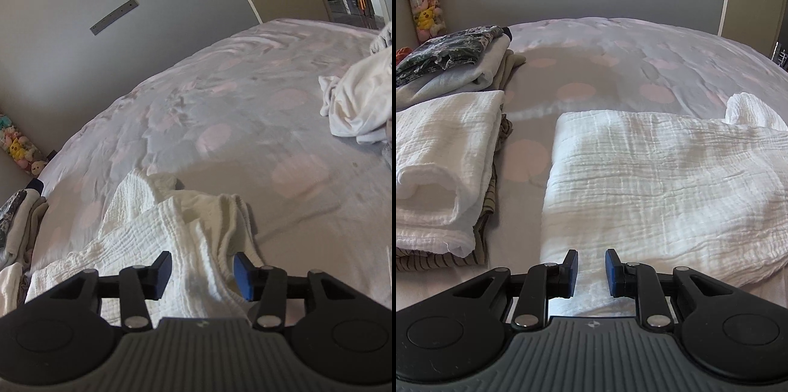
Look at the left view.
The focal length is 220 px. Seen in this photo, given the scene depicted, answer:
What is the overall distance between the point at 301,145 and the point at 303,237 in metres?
0.136

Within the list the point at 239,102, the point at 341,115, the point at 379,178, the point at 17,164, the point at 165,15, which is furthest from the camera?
the point at 17,164

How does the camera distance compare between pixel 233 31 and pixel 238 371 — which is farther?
pixel 233 31

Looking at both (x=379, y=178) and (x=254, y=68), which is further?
(x=254, y=68)

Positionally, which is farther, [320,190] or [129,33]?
[129,33]

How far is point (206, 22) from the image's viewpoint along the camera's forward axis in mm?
1410

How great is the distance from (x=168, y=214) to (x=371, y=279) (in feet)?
0.671

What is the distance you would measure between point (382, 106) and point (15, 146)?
8.186 feet

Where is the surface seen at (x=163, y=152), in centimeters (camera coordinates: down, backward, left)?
(-8.6, -44.2, 6.4)

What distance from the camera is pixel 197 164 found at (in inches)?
14.32

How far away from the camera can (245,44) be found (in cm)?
68.4

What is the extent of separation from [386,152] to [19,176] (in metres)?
2.583

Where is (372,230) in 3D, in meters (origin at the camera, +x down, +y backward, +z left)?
(0.031, -0.163, -0.166)

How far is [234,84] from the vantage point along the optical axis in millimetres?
484

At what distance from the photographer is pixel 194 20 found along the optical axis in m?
1.396

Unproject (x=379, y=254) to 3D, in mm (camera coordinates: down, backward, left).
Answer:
(50, -147, -163)

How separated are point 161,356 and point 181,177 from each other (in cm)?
32.8

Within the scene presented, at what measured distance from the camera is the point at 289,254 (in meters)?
0.199

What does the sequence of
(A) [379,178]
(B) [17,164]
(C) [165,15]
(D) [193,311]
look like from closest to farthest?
(D) [193,311] → (A) [379,178] → (C) [165,15] → (B) [17,164]

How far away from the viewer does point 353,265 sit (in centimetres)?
15.7

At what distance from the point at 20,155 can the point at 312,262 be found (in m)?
2.460

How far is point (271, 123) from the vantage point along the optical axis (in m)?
0.332

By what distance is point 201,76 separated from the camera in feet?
2.114
